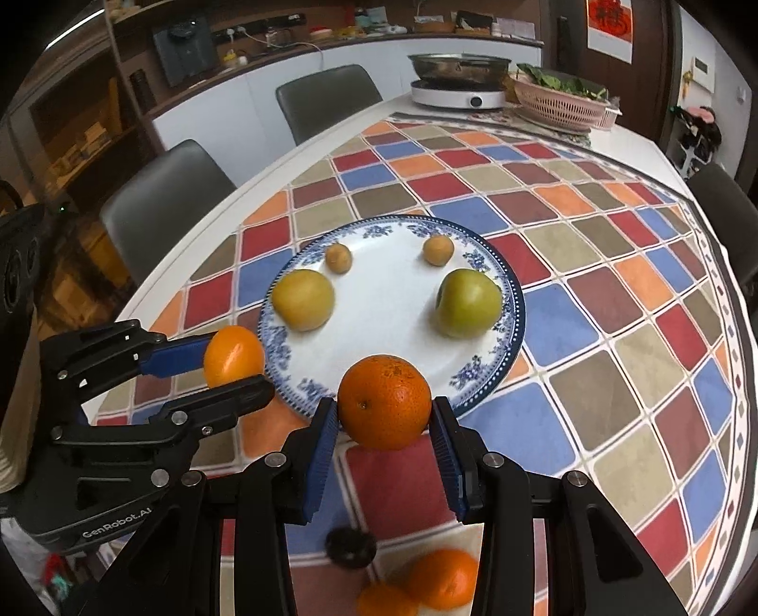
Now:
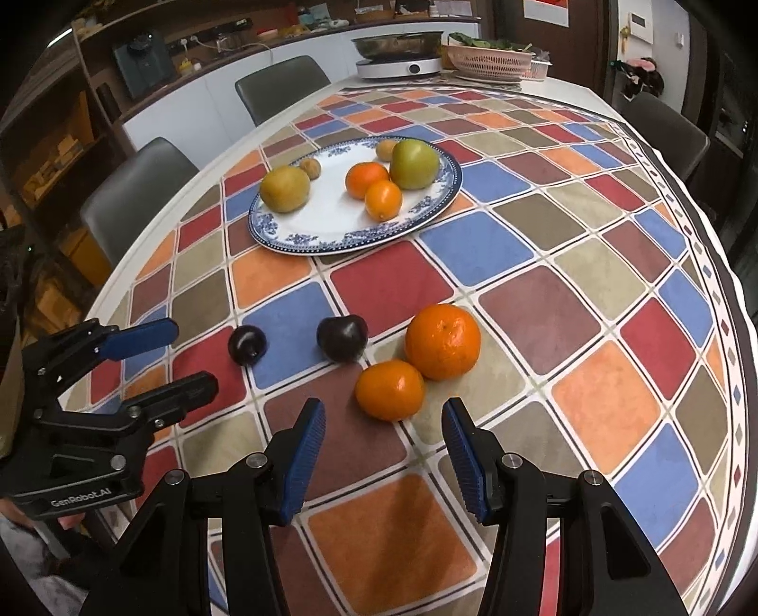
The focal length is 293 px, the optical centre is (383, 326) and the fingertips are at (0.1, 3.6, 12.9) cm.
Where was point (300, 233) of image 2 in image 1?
[316, 380]
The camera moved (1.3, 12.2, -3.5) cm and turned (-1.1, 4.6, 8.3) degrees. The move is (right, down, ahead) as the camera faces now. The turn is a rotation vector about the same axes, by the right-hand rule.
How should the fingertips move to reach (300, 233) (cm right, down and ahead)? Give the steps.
In image 1: (316, 380)
Lens distortion: small
Corrected for the turn = (316, 380) rotated by (1.1, -4.6, -8.3) degrees = (299, 386)
Shift in y = 386 − 233 = 153 px
Pixels from centre = 386 − 326 = 60 px
Depth = (focal length × move down − pixels from centre × move ahead) / shift = (293 × 12.2 − 60 × (-3.5)) / 153 = (3574.6 − (-210)) / 153 = 3784.6 / 153 = 24.7 cm
Right of the camera ≈ -7.4 cm
Down from the camera ≈ -8.4 cm
From the fingertips = (right, down, depth) − fingertips = (-7.4, -8.4, 24.7) − (0.1, 3.6, 12.9) = (-7.5, -12.0, 11.8) cm
Between the fingers? no
